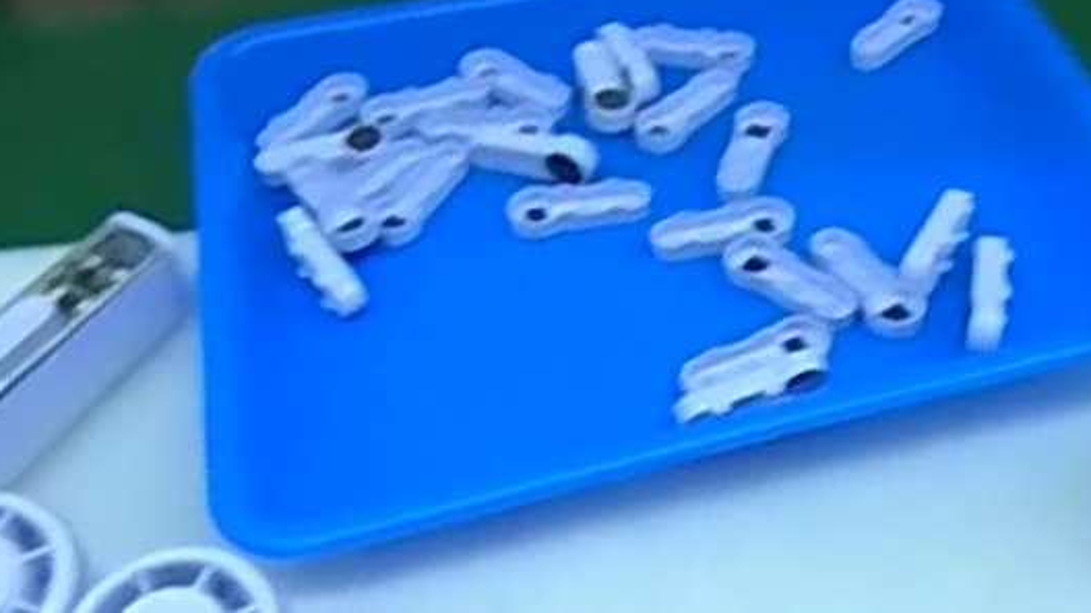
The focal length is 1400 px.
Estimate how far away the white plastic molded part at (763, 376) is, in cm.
45.6
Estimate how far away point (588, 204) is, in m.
0.514
